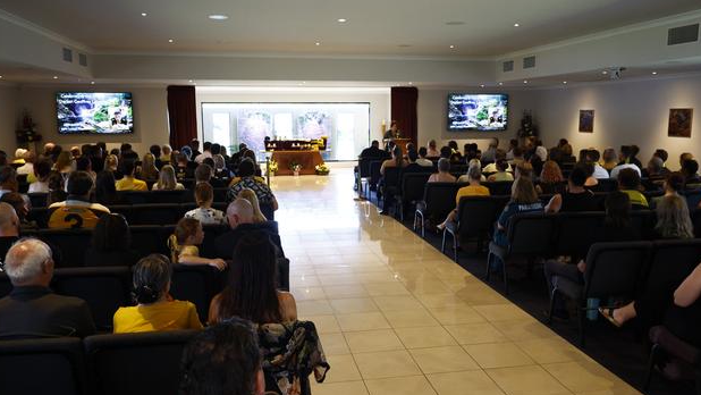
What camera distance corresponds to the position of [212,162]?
8780 millimetres

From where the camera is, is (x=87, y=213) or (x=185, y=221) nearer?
(x=185, y=221)

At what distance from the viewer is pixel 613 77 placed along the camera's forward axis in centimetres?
1242

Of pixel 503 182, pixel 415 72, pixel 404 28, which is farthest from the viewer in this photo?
pixel 415 72

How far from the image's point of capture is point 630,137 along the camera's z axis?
13.7m

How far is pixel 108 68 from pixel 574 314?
12.3m

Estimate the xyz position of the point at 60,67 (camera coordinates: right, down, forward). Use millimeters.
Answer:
(-5722, -2565, 11313)

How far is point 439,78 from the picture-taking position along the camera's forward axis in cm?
1566

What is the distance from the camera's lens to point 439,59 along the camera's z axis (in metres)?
15.5

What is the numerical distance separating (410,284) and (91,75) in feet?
35.0

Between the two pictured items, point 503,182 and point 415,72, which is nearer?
point 503,182

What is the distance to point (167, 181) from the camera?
23.4ft

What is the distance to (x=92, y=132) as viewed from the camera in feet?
52.4

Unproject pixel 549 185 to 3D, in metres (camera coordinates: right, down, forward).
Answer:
(2.43, -0.15, 6.94)

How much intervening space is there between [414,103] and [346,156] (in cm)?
380

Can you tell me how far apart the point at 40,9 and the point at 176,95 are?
28.0 ft

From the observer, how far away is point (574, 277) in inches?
183

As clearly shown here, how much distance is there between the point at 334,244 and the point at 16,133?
11.0m

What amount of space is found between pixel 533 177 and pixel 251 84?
993 centimetres

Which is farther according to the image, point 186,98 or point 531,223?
point 186,98

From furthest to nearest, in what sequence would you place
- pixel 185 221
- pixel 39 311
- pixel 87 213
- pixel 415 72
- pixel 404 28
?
pixel 415 72
pixel 404 28
pixel 87 213
pixel 185 221
pixel 39 311

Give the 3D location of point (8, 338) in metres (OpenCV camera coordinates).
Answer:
(-1.57, 0.65, 2.63)

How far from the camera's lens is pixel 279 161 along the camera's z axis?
17556 millimetres
